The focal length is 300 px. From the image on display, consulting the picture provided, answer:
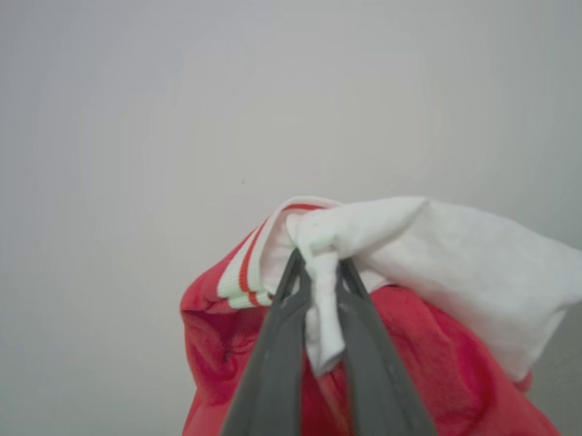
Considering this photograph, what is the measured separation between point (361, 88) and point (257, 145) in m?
0.159

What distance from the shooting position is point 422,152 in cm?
41.6

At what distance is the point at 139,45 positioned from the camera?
36.5 centimetres

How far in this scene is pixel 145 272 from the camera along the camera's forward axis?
456 millimetres

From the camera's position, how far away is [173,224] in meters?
0.438

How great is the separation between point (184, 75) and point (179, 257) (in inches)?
9.81

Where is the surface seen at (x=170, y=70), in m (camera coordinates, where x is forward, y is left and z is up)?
(0.377, 0.150, 0.185)

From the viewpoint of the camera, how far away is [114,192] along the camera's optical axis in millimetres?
420

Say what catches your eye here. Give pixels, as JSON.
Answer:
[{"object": "garment", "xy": [449, 260]}]

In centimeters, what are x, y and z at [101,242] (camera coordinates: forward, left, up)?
(44.0, 26.5, -3.4)

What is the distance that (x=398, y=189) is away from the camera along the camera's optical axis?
0.434m

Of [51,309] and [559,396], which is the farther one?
[51,309]

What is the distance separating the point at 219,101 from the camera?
39.4 centimetres

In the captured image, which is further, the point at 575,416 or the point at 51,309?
the point at 51,309

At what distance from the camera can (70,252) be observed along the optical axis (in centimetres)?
44.4

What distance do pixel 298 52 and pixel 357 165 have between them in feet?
0.553

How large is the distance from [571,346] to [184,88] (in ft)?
2.044
